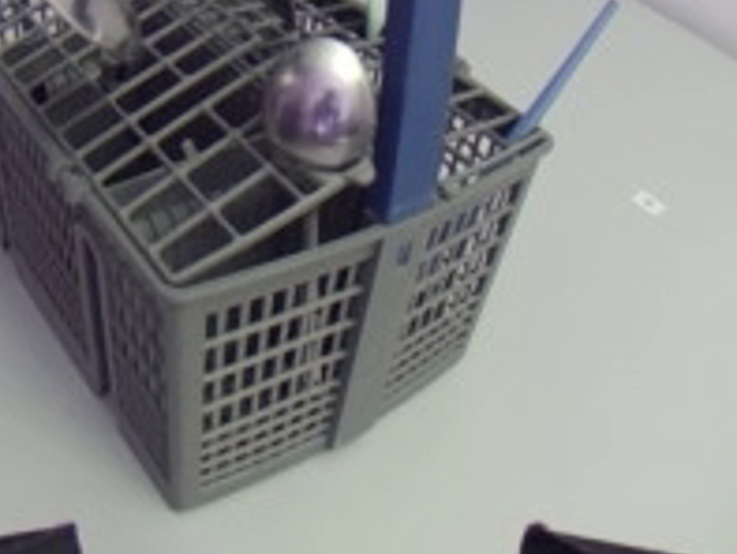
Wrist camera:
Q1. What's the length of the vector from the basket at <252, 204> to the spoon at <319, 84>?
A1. I'd say 37mm.

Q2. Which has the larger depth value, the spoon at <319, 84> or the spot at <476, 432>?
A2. The spot at <476, 432> is further.

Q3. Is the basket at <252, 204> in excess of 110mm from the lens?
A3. yes

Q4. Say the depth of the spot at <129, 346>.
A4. 259mm, roughly.

